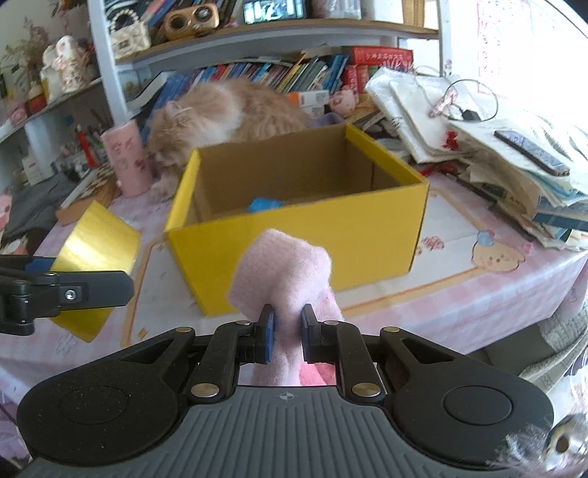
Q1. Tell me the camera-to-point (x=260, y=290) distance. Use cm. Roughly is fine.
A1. 14

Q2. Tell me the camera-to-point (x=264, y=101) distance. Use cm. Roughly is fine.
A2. 51

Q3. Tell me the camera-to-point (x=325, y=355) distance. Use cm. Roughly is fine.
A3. 9

